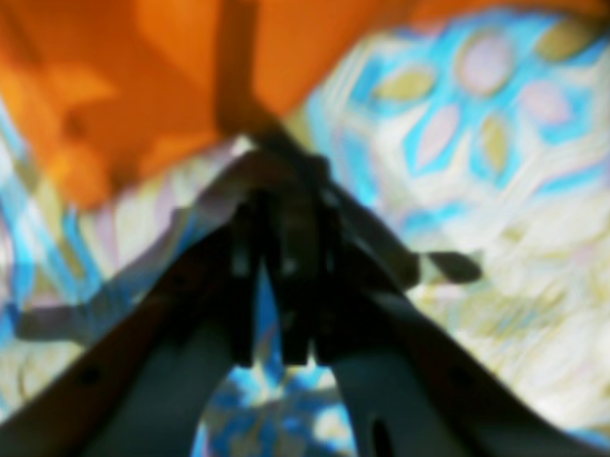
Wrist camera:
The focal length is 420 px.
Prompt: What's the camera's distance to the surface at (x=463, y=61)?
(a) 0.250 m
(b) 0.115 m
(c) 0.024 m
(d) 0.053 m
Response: b

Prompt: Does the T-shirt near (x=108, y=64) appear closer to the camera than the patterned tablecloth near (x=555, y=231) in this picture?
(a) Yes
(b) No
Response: a

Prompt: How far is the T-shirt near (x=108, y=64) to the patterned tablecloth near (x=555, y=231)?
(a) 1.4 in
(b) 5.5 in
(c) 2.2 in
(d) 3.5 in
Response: b

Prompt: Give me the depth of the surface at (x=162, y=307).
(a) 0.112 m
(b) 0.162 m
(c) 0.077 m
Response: c

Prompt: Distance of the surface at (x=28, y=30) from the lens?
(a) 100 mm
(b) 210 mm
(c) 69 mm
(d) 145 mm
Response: a

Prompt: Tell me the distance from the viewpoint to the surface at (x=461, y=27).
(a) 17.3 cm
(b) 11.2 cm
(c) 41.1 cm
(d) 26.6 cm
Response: b

